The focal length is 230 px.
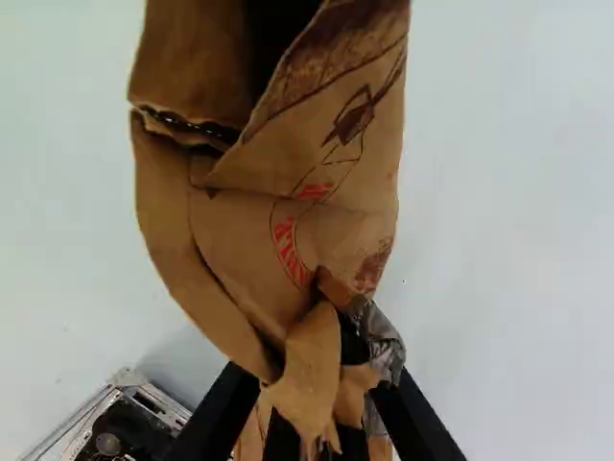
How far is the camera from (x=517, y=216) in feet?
2.14

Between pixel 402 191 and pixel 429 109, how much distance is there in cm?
23.2

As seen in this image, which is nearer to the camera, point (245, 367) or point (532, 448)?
point (245, 367)

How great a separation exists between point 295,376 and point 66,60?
92.7 centimetres

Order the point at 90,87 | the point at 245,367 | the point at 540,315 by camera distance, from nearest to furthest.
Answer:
the point at 245,367 → the point at 90,87 → the point at 540,315

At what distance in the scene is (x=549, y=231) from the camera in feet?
2.17

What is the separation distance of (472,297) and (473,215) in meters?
0.24

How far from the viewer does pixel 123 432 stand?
0.48m

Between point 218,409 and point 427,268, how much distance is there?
0.66 metres

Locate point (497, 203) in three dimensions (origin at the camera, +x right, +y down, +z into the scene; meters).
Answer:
(0.523, -0.107, 0.645)

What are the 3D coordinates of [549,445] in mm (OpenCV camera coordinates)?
(785, 681, 713)

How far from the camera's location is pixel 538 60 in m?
0.62

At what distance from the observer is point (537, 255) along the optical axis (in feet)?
2.18

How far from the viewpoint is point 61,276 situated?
1.926 feet

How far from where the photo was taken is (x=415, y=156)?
62.1cm

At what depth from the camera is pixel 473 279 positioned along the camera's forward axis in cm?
65.5

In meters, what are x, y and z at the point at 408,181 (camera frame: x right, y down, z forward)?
(0.257, -0.163, 0.624)

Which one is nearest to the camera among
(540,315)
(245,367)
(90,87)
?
(245,367)

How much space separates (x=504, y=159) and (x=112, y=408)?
115.4 centimetres

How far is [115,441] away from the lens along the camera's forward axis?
0.47 m

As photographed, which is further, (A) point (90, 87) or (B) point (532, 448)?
(B) point (532, 448)

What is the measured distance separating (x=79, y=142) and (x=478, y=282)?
44.83 inches

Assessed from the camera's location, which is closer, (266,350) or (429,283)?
(266,350)
